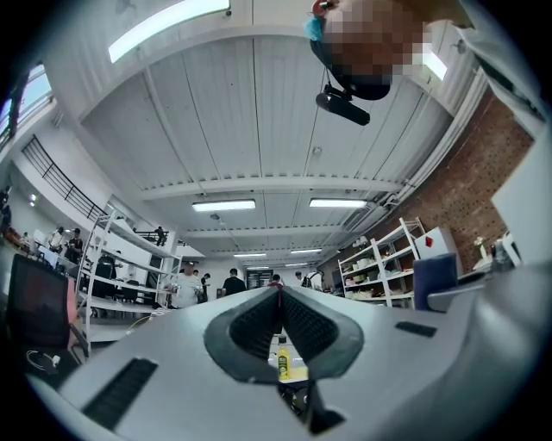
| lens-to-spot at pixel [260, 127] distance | 1.5 m |
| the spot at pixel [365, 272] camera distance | 3.5 m |
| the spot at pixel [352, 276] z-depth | 4.1 m |
